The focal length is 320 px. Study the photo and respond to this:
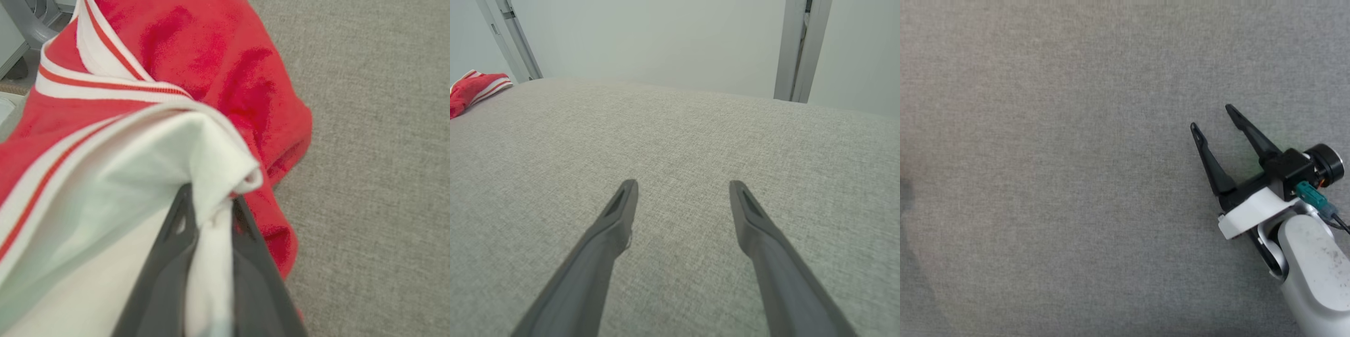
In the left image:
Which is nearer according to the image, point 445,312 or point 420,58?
point 445,312

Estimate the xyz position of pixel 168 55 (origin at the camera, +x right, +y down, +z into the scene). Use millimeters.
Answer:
(-29, -58, 164)

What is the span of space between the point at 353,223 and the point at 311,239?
20mm

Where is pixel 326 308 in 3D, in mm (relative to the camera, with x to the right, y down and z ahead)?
(38, 53, 123)

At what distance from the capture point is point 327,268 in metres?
0.131

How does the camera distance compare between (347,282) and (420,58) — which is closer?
(347,282)

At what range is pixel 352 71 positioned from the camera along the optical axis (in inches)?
7.74

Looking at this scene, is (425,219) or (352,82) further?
(352,82)

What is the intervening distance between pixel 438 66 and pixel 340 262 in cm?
14.1

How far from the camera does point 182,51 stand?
163mm

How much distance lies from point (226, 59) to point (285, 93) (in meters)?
0.033

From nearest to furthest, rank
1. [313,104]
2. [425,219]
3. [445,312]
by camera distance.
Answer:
[445,312] < [425,219] < [313,104]

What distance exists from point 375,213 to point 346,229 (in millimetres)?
15

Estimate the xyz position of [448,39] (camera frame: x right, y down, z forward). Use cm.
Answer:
(14.1, -8.2, 21.1)

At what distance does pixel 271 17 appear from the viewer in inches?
9.33

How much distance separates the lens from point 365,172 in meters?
0.156

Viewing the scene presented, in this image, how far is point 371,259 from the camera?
133 mm

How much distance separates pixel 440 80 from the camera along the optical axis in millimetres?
189

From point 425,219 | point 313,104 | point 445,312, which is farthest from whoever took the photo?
point 313,104

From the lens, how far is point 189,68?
0.526 ft

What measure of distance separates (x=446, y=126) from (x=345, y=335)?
11.8cm

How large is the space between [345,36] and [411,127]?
8.2 cm

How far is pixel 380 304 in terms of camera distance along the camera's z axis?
12.3cm
